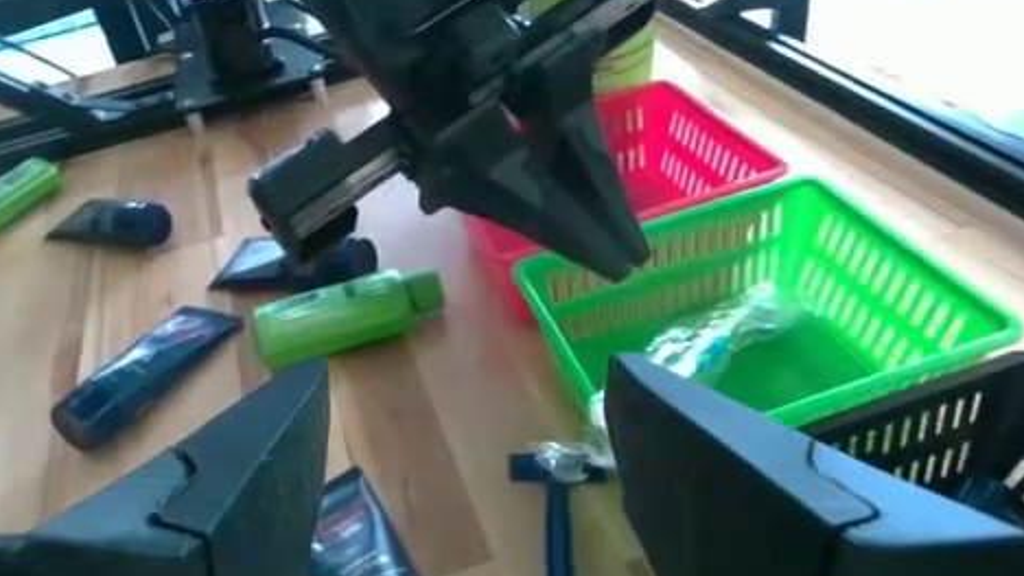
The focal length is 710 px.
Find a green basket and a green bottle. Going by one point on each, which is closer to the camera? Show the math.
Green basket: at (902, 325), depth ≈ 28.8 cm
Green bottle: at (366, 309), depth ≈ 35.5 cm
Compare the depths: 28.8 < 35.5
Answer: green basket
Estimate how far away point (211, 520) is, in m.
0.060
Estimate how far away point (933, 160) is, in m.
0.402
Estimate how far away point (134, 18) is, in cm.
90.9
